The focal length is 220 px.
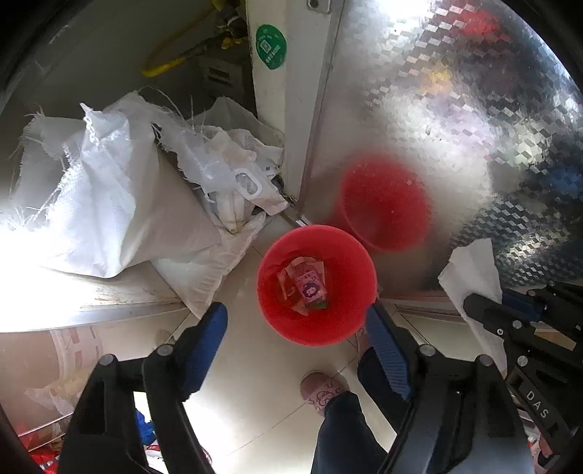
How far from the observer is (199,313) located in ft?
1.515

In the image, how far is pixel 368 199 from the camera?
0.928ft

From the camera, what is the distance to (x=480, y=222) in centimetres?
15.0

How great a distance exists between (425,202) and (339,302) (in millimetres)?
370

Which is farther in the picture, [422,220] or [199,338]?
[422,220]

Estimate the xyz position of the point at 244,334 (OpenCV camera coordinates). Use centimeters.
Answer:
(-13.4, 25.0, 57.1)

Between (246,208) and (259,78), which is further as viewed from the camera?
(246,208)

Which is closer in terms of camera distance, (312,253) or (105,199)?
(105,199)

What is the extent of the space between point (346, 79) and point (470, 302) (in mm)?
192

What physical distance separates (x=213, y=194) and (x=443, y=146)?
1.238ft

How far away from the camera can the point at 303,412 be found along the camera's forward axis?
53.0 centimetres

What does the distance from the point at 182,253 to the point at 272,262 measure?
0.189 meters

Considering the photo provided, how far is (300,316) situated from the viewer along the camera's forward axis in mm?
544

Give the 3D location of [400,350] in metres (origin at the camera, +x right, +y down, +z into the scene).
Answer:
(0.040, 0.040, 0.070)

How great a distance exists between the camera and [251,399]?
533mm

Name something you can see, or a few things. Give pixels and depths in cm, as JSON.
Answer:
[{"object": "pink slipper", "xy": [321, 390], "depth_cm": 51.2}, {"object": "red bin", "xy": [316, 283], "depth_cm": 55.1}]

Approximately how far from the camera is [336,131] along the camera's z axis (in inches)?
8.43

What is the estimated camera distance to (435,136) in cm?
13.2
